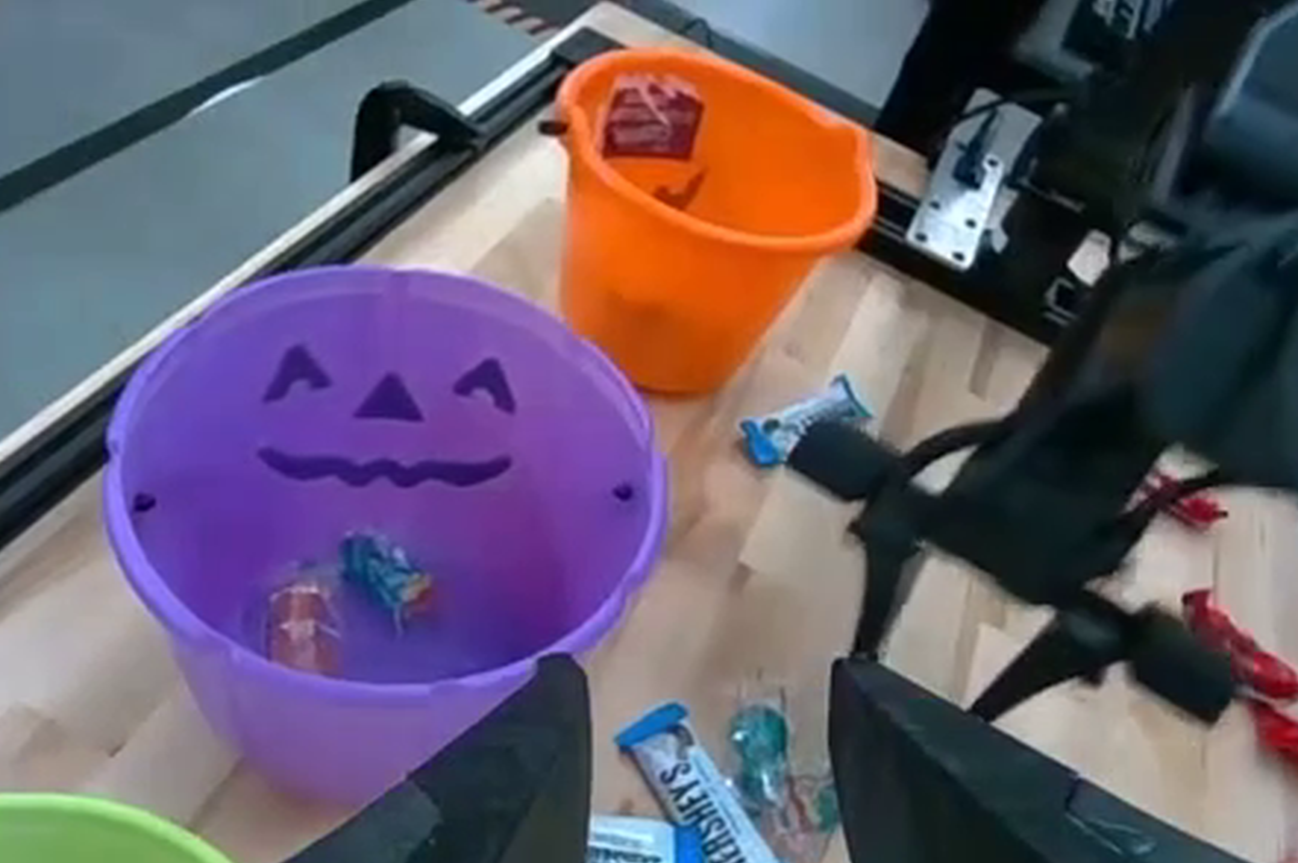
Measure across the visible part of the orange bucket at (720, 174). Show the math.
True span ≈ 18.1 cm
Edges: (715, 56), (720, 385)
Apparent span = √((720 − 715)² + (385 − 56)²) = 329 px
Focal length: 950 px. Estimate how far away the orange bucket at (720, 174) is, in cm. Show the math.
Distance = focal length × true span ÷ apparent span = 950 × 18.1 ÷ 329 = 52.3 cm
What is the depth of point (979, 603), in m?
0.52
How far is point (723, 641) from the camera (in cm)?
45.6
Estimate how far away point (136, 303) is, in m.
1.59
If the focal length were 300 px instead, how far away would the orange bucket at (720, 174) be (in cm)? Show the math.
Distance = focal length × true span ÷ apparent span = 300 × 18.1 ÷ 329 = 16.5 cm
